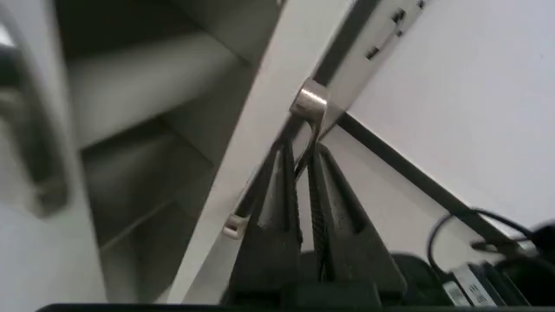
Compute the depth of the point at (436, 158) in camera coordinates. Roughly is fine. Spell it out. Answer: Eight hundred twenty-five millimetres
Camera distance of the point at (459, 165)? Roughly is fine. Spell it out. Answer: Eight hundred three millimetres
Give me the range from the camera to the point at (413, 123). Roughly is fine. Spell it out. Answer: Eight hundred nine millimetres
